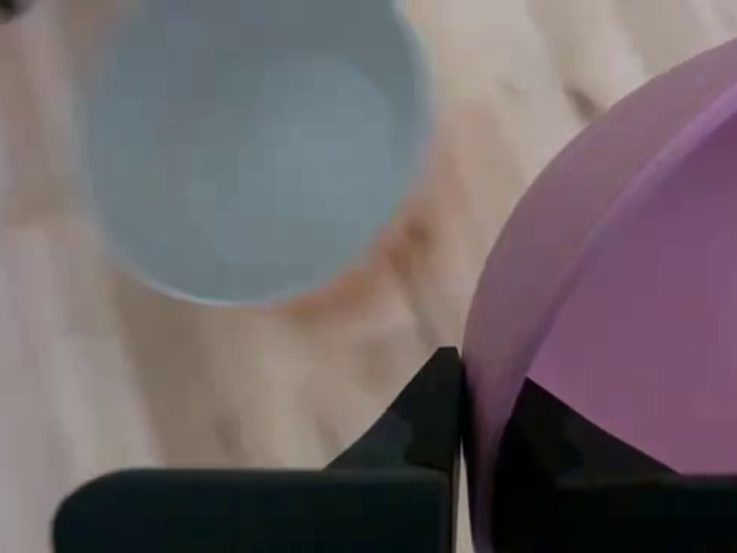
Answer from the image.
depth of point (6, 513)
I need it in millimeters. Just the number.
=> 323
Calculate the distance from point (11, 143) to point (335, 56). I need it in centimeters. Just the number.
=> 25.3
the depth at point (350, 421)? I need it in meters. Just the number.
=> 0.287
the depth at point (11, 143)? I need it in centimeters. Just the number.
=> 37.5
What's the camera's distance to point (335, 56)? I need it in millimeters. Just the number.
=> 284
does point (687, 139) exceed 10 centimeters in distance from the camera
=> no
